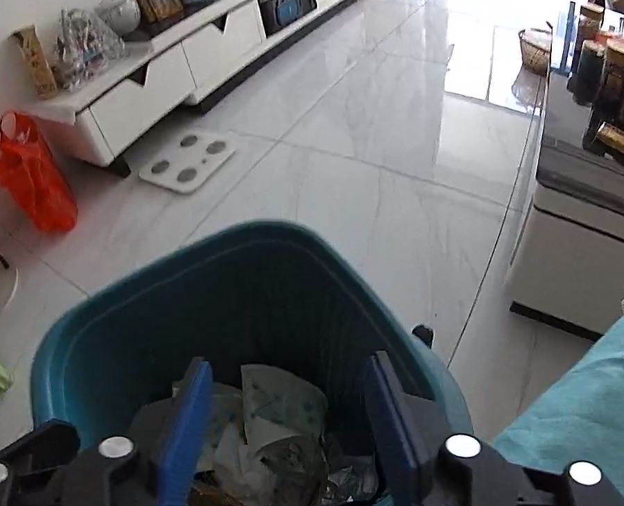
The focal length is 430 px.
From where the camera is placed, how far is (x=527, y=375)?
82.5 cm

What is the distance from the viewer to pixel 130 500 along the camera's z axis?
0.207ft

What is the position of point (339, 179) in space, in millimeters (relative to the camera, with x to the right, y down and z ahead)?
(85, -227, 1312)

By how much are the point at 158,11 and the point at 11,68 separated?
62.3 cm

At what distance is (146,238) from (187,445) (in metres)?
1.264

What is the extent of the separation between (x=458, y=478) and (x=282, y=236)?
0.209 metres

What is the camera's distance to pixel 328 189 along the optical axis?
129.0 centimetres

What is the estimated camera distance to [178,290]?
0.268 meters

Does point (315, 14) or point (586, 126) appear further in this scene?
point (315, 14)

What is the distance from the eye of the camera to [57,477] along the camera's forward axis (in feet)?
0.221

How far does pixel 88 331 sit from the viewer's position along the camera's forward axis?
0.779 ft

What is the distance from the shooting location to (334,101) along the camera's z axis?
1.624m

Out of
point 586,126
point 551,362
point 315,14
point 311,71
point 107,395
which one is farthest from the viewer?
point 315,14

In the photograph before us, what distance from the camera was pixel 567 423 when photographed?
12.2 cm

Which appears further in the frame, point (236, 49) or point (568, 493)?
point (236, 49)

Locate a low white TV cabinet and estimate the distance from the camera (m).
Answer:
(214, 54), 1.593 m

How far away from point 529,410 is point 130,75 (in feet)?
4.951

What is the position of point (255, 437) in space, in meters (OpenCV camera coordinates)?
(-0.041, 0.137, 0.295)
